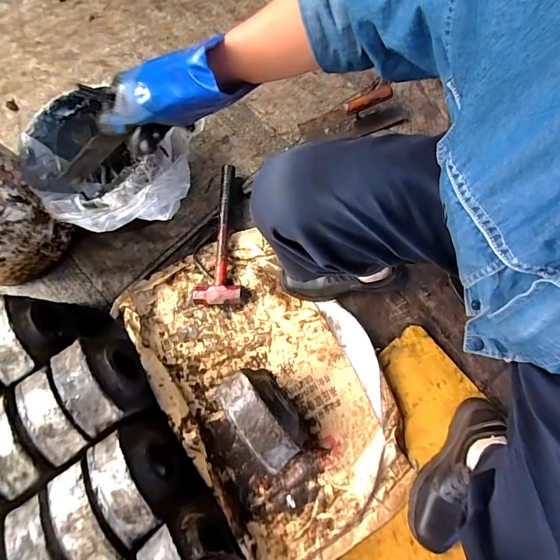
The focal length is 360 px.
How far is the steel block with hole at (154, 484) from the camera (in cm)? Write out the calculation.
Edges: (131, 415), (131, 549)
True size ~ 23.2 cm
Size in pixels = 549 - 415 = 134 px
Distance from the camera = focal length * true size / size in pixels = 360 * 23.2 / 134 = 62.3 cm
